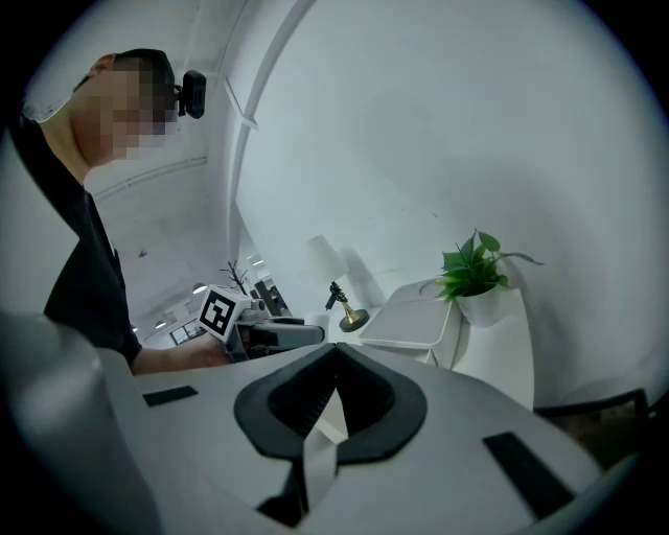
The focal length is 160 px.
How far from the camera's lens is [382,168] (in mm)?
422

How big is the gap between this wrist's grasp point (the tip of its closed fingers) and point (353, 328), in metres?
0.517

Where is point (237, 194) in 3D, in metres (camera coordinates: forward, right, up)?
(1.409, -1.031, 0.745)

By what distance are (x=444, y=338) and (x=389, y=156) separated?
1.550ft

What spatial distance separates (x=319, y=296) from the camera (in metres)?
1.014

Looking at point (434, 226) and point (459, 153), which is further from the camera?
point (434, 226)

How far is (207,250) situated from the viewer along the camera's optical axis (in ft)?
13.930

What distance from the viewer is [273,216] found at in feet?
3.344

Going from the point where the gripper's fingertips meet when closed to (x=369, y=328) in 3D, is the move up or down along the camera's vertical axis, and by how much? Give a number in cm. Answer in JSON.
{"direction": "down", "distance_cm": 10.5}

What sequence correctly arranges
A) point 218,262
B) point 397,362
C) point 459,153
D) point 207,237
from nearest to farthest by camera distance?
point 397,362
point 459,153
point 207,237
point 218,262

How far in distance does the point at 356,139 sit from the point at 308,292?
3.070 feet

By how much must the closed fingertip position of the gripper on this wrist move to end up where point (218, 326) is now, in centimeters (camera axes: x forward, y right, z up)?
(7.8, -15.9, -3.2)

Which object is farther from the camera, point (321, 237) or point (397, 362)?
point (321, 237)

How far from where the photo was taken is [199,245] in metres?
3.847

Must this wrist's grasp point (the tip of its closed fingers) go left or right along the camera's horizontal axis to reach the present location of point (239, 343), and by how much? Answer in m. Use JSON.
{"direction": "left", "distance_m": 0.128}

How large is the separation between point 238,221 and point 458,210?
2.417 meters

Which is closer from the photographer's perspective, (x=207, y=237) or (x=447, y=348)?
(x=447, y=348)

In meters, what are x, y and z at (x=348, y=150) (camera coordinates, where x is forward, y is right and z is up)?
(0.464, 0.040, 0.390)

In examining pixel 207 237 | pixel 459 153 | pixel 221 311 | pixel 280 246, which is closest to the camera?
pixel 221 311

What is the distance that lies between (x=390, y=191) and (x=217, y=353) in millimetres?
553

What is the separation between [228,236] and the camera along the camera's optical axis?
91.14 inches

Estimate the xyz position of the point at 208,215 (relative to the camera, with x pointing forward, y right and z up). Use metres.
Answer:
(3.204, -3.193, 1.258)

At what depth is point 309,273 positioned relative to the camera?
0.974m

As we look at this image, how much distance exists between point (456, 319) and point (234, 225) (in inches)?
100.67

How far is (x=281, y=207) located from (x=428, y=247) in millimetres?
821

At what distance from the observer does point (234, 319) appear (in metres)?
0.191

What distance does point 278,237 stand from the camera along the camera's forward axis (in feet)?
3.569
